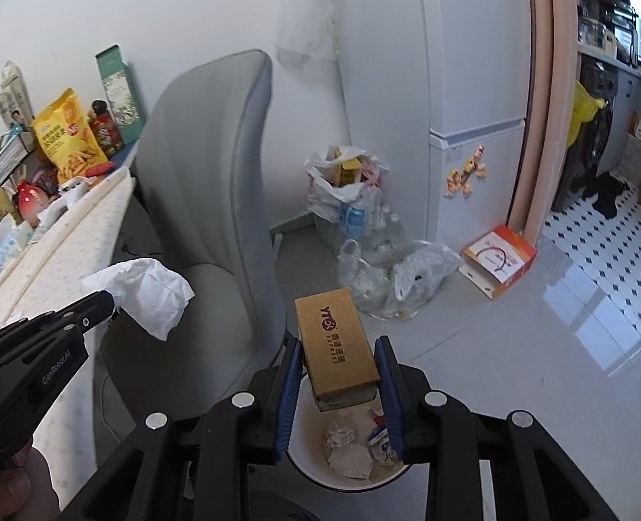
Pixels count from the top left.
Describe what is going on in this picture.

A black gripper with blue pads holds a small brown box above an open bin, in a room with a grey chair, a cluttered table, a fridge and plastic bags on the floor.

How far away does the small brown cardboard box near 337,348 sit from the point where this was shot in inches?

4.4 in.

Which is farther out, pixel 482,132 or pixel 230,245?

Pixel 482,132.

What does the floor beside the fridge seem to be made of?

It seems to be made of smooth, shiny grey tiles.

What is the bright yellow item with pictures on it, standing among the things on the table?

A bag of packaged food

